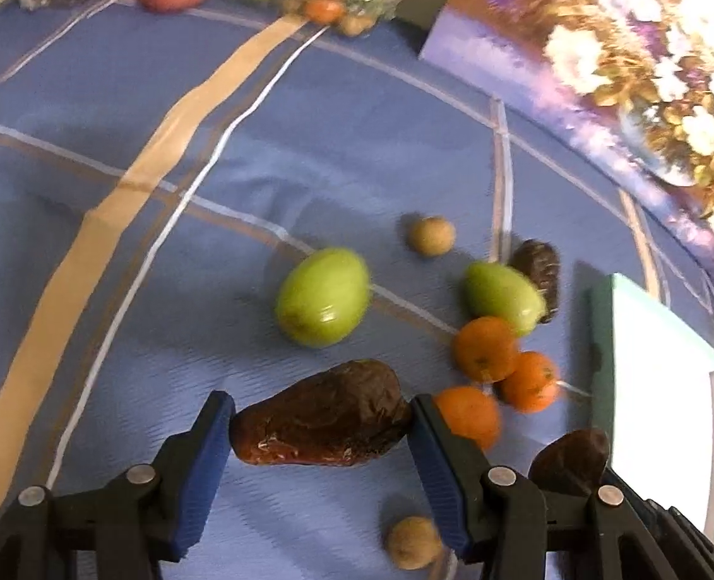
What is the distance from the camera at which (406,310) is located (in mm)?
213

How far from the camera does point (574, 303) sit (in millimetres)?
267

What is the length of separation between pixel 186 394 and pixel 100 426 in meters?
0.044

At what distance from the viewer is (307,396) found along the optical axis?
109 mm

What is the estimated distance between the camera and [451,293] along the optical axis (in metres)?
0.229

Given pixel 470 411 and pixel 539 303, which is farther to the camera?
pixel 539 303

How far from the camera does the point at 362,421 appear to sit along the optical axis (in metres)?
0.104

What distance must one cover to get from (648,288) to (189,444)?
0.412 metres

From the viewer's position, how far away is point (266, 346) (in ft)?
0.584

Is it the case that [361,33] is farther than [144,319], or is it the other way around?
[361,33]

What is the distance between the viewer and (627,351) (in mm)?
269

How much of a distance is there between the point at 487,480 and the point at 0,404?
20.0 centimetres

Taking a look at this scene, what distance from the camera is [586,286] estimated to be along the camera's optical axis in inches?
11.02

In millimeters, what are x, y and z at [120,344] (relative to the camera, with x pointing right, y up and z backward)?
(-108, -25, -154)

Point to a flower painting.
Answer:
(626,24)

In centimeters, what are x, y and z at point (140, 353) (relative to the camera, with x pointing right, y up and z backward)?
(-9.8, -2.9, -15.6)

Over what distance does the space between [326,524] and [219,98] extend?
26.8 centimetres

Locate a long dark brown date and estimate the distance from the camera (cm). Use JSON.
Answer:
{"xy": [320, 425], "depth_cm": 10.4}

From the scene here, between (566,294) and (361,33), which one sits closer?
(566,294)
